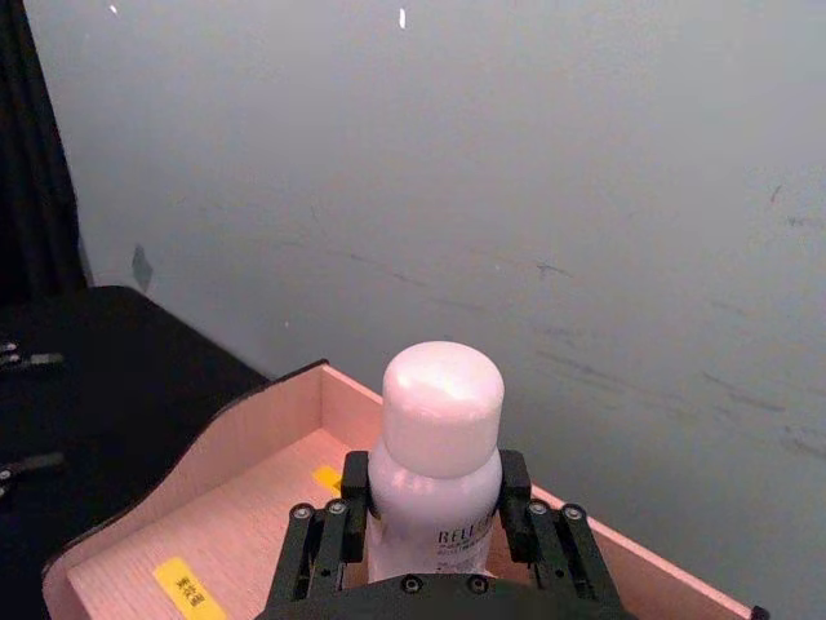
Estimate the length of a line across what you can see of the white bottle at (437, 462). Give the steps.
Actual size ~ 3.8 cm
Edge pixels: (369, 461), (500, 463)
Size in pixels = sqrt((500 - 369)**2 + (463 - 461)**2) = 131 px
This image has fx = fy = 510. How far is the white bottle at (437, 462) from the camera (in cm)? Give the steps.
Distance from the camera = focal length * actual size / size in pixels = 510 * 3.8 / 131 = 14.8 cm
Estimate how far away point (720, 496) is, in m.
0.30
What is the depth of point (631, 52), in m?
0.26
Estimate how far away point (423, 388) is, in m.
0.13
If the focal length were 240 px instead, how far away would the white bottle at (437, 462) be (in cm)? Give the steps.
Distance from the camera = focal length * actual size / size in pixels = 240 * 3.8 / 131 = 7.0 cm
